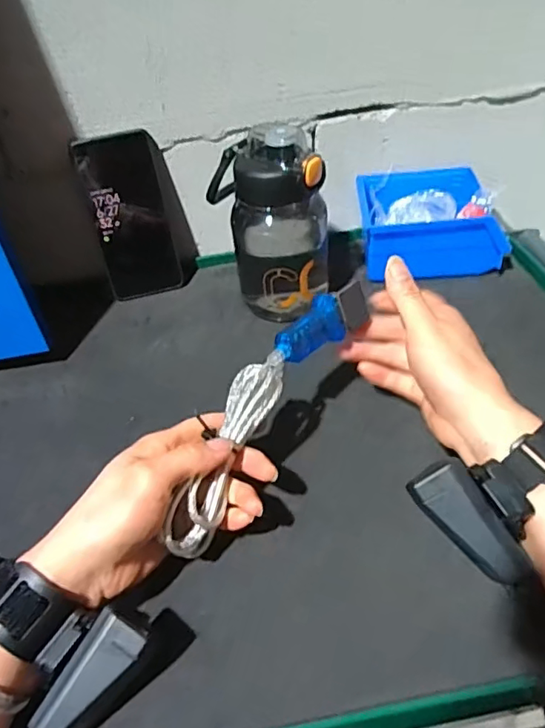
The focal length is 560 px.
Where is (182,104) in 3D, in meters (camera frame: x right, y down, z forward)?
(-0.084, -0.242, 0.527)

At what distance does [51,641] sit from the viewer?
29.2 centimetres

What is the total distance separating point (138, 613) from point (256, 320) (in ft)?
0.98

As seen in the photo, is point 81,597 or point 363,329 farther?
point 363,329

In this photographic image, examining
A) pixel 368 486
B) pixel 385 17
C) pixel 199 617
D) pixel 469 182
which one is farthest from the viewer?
pixel 469 182

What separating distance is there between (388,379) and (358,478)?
0.08 metres

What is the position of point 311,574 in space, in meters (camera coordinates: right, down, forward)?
(0.026, 0.138, 0.369)

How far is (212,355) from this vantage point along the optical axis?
0.53 metres

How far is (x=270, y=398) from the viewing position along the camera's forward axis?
373 millimetres

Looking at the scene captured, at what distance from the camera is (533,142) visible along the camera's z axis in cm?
68.1

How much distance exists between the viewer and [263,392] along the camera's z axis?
1.213 feet

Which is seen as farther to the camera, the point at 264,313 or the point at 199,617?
the point at 264,313

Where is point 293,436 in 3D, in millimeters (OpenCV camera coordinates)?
(16, 58, 448)

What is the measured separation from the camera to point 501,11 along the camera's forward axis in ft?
1.75

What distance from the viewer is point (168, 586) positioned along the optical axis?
1.196 feet

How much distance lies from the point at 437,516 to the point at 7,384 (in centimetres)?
39.9

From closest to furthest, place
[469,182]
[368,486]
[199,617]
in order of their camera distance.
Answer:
[199,617], [368,486], [469,182]

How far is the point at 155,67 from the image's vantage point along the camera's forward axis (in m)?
0.50

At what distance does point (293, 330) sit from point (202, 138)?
263mm

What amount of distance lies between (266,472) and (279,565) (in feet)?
0.22

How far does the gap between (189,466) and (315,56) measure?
1.323 ft

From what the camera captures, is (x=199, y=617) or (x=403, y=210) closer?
(x=199, y=617)

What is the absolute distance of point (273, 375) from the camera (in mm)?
374
